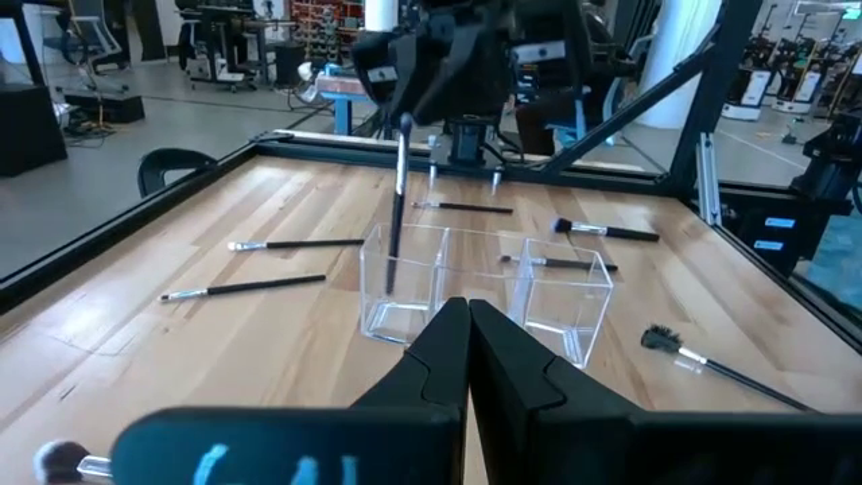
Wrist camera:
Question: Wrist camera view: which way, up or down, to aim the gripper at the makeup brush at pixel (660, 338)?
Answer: down

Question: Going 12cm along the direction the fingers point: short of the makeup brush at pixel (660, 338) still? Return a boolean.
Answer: true

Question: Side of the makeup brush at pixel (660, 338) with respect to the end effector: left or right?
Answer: right

